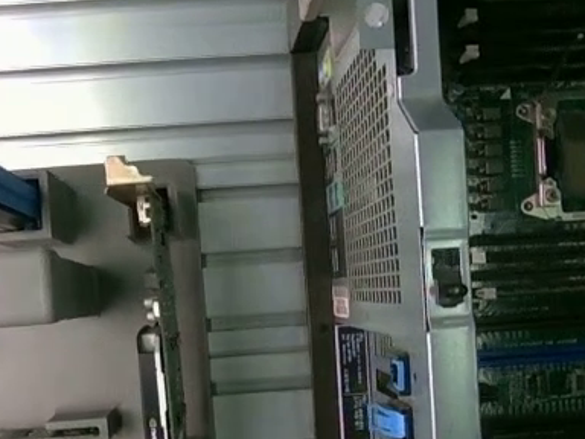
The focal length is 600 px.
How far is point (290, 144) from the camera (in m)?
0.365
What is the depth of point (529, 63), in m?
0.347
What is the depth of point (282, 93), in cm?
36.4
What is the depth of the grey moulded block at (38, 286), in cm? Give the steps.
Physical size ≈ 2.8 cm
Opposite edges: (35, 248), (41, 324)
Apparent size = √((41 - 35)² + (324 - 248)²) = 76 px
Distance = focal length · physical size / apparent size = 600 · 2.8 / 76 = 22.1 cm
